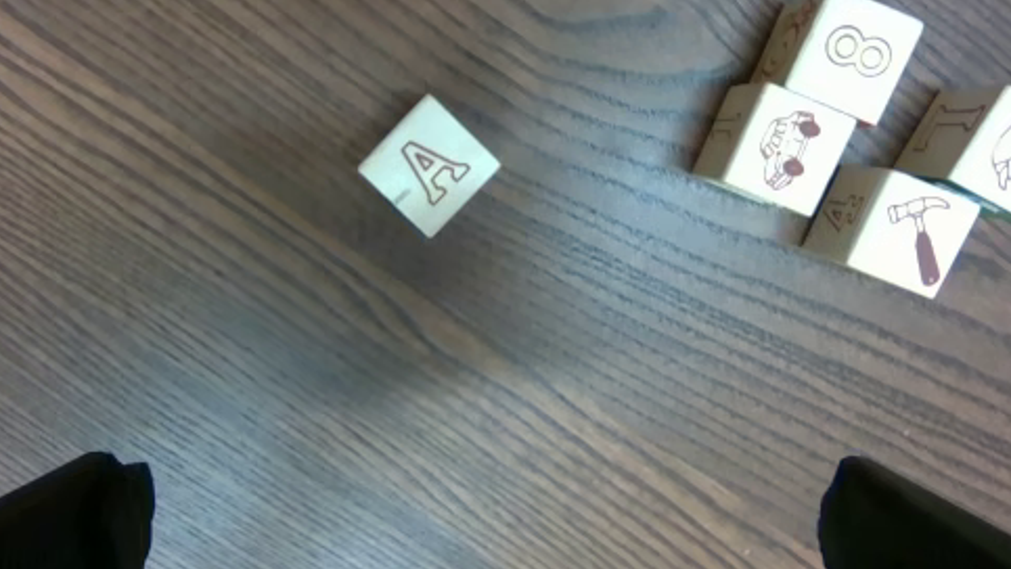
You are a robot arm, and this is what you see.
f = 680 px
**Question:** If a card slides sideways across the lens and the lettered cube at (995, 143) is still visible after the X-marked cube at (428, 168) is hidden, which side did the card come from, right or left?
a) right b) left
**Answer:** b)

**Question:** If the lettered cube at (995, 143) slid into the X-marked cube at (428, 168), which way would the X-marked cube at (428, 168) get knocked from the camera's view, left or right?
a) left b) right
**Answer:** a)

